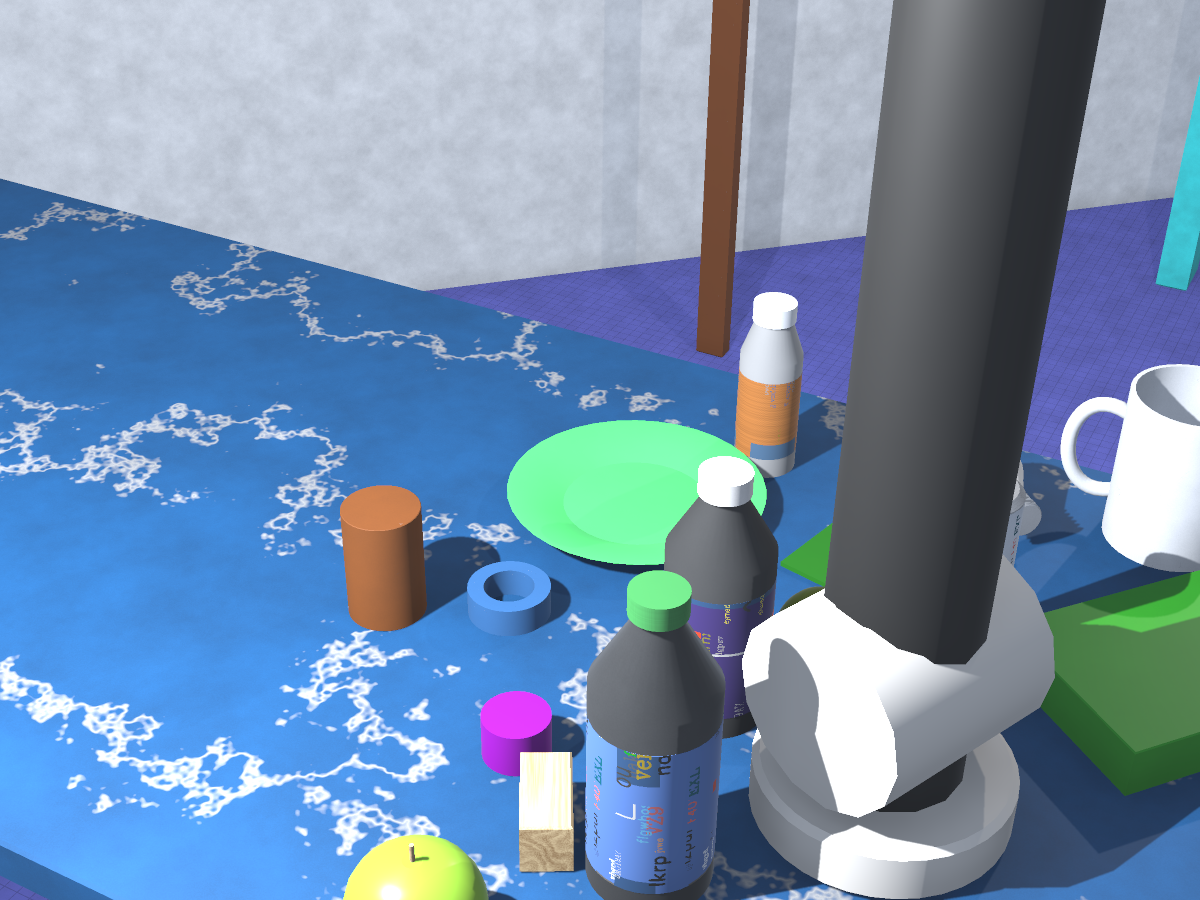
I'd like to know the distance between the cylinder seen at (384, 557) and the bottle seen at (653, 750). 279 millimetres
Tell me the distance between the surface at (960, 382) and the cap seen at (514, 730). 337 millimetres
Using depth, how far is the surface at (1056, 814) from the block seen at (546, 812)? 280 millimetres
How far off is the cylinder seen at (384, 557) from whoever took this picture? 999 millimetres
How far from the camera would you say the cap seen at (514, 730) is? 913 millimetres
What's the z-distance of the bottle seen at (653, 750) from the camera? 780 millimetres
